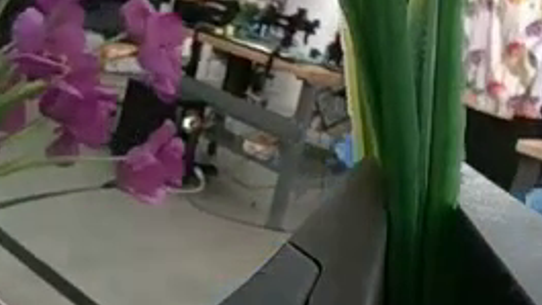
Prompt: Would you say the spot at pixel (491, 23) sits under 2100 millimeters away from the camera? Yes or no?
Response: No

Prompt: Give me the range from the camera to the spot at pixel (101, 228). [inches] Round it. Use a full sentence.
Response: The distance between the lens and the spot at pixel (101, 228) is 120 inches.

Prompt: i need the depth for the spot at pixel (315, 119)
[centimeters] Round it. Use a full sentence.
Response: The range from the camera to the spot at pixel (315, 119) is 363 centimeters.

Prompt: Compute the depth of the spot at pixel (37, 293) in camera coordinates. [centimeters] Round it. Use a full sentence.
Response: The depth of the spot at pixel (37, 293) is 237 centimeters.

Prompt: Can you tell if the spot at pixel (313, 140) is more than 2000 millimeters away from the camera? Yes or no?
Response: Yes

